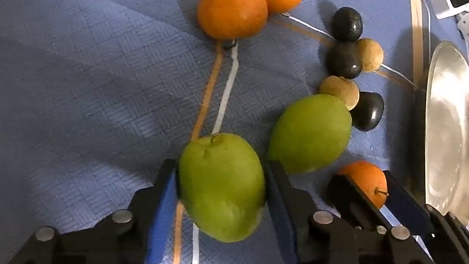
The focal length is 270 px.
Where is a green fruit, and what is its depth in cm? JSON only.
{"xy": [220, 169], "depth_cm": 10.0}
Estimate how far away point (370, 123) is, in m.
0.16
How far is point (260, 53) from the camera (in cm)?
15.5
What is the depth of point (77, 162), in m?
0.11
